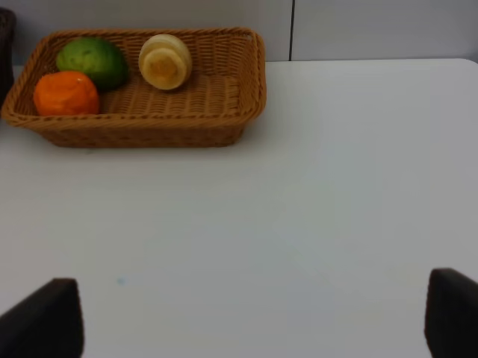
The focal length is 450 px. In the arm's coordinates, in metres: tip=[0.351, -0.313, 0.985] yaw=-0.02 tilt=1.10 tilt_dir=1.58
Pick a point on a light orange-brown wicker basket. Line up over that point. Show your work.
Light orange-brown wicker basket: at (143, 130)
Going straight down, the gripper lands: below the picture
Gap right in the picture ≈ -0.122 m
Gap up in the picture ≈ 0.323 m
Picture right, in the arm's axes = (cos(yaw), sin(yaw)) = (cos(-0.02), sin(-0.02)) = (1.000, -0.020)
Picture up, in the arm's axes = (-sin(yaw), cos(yaw)) = (0.020, 1.000)
Move = gap right · picture right + gap up · picture up = -0.122 · (1.000, -0.020) + 0.323 · (0.020, 1.000) = (-0.116, 0.325) m
New position = tip + move = (0.351, -0.313) + (-0.116, 0.325) = (0.235, 0.012) m
Distance to move = √((-0.116)² + 0.325²) = 0.345 m
Lined up already (within 0.02 m)? 0.345 ≥ 0.02, so no
